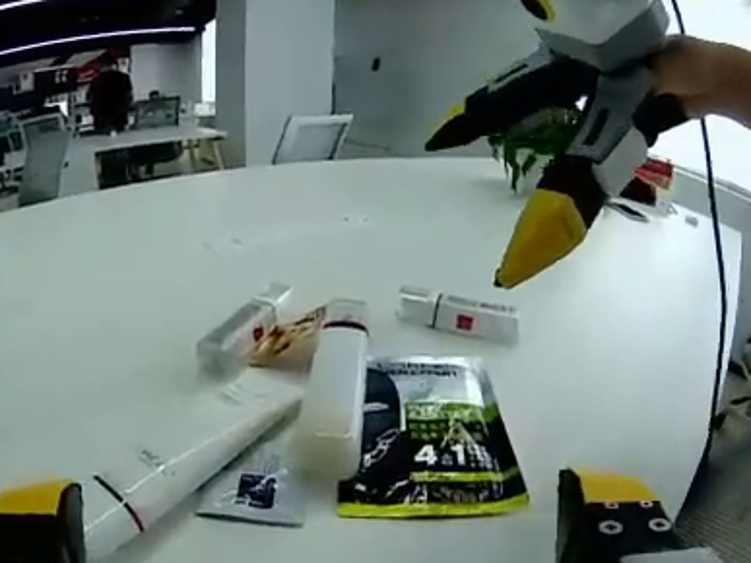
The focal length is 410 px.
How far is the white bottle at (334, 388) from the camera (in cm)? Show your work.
Real span ≈ 3.5 cm
Edge pixels: (307, 387), (363, 391)
Span in the image = √((363 - 307)² + (391 - 387)²) = 56 px
Distance = focal length × real span / span in the image = 410 × 3.5 / 56 = 25.6 cm
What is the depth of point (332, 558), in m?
0.184
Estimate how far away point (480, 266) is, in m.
0.529
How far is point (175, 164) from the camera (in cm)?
309.7
